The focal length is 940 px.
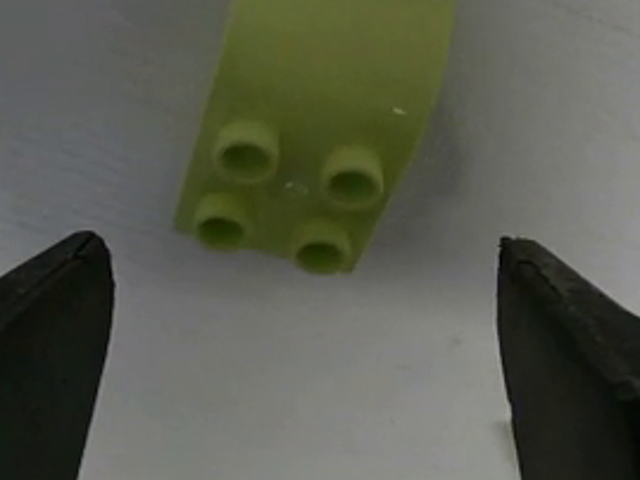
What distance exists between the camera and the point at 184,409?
9.01 inches

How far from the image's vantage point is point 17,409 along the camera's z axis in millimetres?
109

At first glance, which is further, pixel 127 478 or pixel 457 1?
pixel 127 478

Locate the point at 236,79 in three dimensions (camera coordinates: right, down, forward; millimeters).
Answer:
(-12, -23, 131)

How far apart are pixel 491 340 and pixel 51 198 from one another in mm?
95

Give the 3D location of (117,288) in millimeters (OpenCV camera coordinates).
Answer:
(-42, 10, 196)

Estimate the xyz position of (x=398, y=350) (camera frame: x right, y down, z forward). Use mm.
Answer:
(17, 24, 206)

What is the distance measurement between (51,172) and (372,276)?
0.214 feet

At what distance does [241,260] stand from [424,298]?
0.04 metres

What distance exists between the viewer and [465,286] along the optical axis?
0.619 feet

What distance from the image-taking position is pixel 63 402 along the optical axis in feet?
0.41

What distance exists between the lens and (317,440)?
0.24 meters

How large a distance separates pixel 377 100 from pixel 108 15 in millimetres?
46

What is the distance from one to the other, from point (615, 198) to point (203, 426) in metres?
0.12

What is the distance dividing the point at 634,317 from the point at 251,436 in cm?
14.5

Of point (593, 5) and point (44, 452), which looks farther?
point (593, 5)

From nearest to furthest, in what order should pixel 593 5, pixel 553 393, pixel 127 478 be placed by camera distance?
pixel 553 393 < pixel 593 5 < pixel 127 478

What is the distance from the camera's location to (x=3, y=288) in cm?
11.7

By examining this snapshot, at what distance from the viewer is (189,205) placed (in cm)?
14.8

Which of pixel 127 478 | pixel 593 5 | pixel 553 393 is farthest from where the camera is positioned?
pixel 127 478

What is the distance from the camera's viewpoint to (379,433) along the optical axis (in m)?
0.23

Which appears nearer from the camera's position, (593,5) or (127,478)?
(593,5)

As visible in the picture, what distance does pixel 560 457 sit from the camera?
10.9 centimetres
